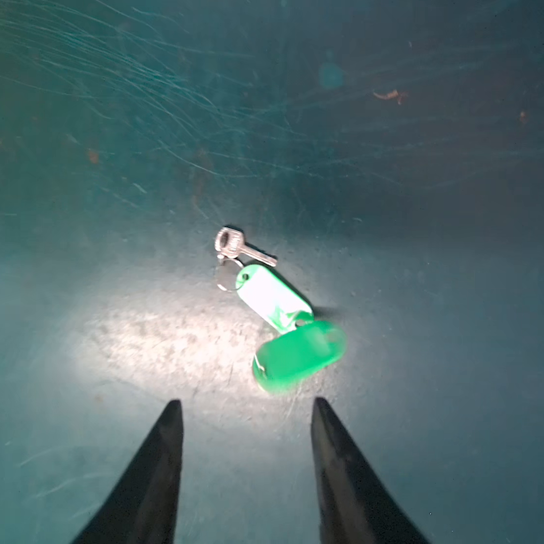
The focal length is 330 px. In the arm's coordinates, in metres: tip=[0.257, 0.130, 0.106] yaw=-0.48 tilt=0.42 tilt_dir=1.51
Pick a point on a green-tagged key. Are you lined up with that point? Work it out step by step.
Green-tagged key: at (264, 291)
Spot straight below the gripper: (270, 323)
Error right in the image: about -0.004 m
Error up in the image: about 0.018 m
Image right, in the arm's axes = (cos(yaw), sin(yaw)) = (cos(-0.48), sin(-0.48)) = (0.887, -0.462)
Image up, in the arm's axes = (-sin(yaw), cos(yaw)) = (0.462, 0.887)
Move = error right * image right + error up * image up = -0.004 * (0.887, -0.462) + 0.018 * (0.462, 0.887) = (0.005, 0.018) m
New position = tip + move = (0.257, 0.130) + (0.005, 0.018) = (0.262, 0.148) m
Distance to move = sqrt(0.005^2 + 0.018^2) = 0.019 m
Lined up (within 0.02 m)? 0.019 < 0.02, so yes
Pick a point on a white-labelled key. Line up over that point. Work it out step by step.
White-labelled key: at (231, 246)
Spot straight below the gripper: (270, 323)
Error right in the image: about -0.023 m
Error up in the image: about 0.041 m
Image right, in the arm's axes = (cos(yaw), sin(yaw)) = (cos(-0.48), sin(-0.48)) = (0.887, -0.462)
Image up, in the arm's axes = (-sin(yaw), cos(yaw)) = (0.462, 0.887)
Move = error right * image right + error up * image up = -0.023 * (0.887, -0.462) + 0.041 * (0.462, 0.887) = (-0.001, 0.047) m
New position = tip + move = (0.257, 0.130) + (-0.001, 0.047) = (0.256, 0.177) m
Distance to move = sqrt((-0.001)^2 + 0.047^2) = 0.047 m
Lined up to begin with (within 0.02 m)? 0.047 >= 0.02, so no
